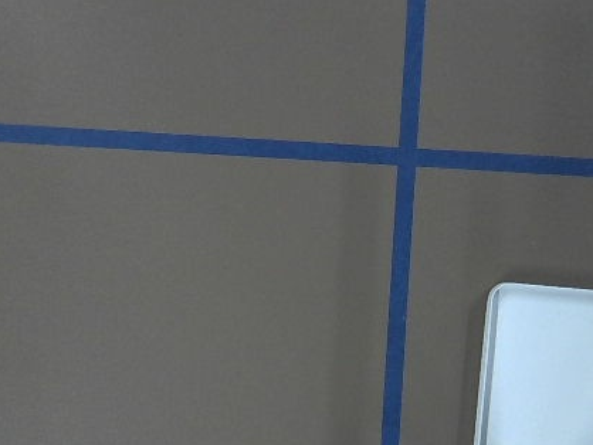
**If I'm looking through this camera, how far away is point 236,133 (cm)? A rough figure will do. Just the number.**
36

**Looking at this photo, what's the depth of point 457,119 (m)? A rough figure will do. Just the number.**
0.36

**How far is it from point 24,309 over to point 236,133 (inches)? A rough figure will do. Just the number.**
6

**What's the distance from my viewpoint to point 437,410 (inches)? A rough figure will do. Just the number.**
14

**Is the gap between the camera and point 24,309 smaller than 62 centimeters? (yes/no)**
Yes

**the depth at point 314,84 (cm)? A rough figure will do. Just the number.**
36

